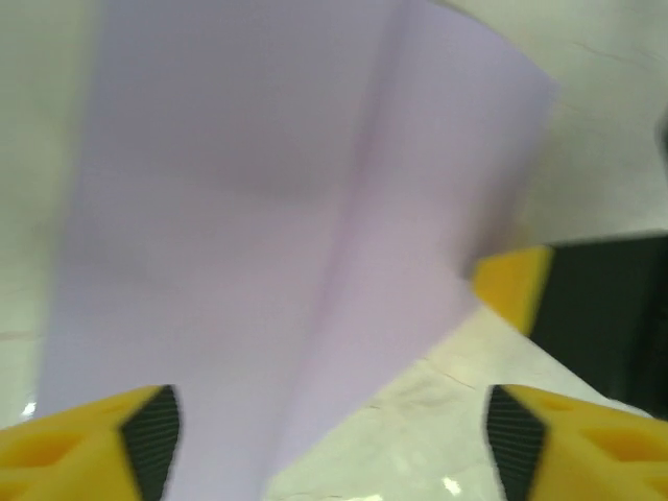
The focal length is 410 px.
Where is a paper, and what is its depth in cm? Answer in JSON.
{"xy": [300, 166], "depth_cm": 14.6}
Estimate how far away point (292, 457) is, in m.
0.175
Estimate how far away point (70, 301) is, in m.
0.125
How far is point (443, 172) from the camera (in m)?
0.173
